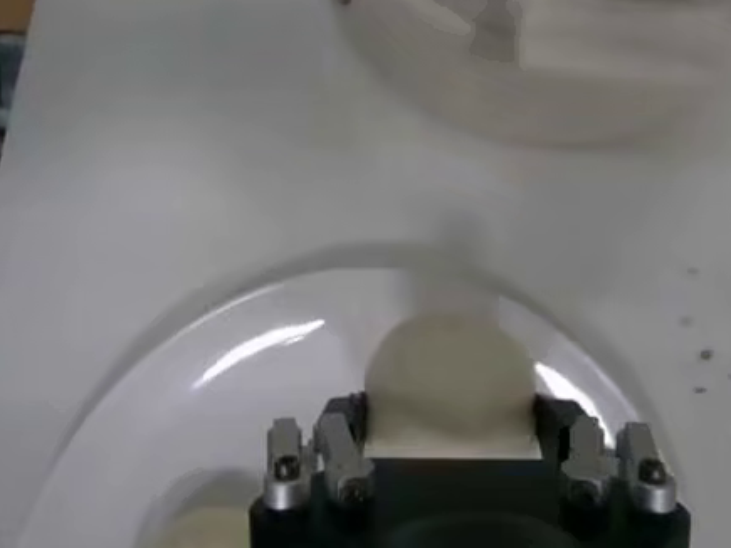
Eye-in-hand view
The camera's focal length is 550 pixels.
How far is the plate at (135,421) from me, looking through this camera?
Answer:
28.1 cm
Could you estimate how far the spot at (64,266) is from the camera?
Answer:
32.0 cm
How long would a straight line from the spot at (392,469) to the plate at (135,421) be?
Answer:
17.0 cm
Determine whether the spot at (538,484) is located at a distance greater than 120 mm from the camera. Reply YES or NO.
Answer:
YES
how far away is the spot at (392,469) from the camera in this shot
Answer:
16.2 cm
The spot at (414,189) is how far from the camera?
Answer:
32.7 cm
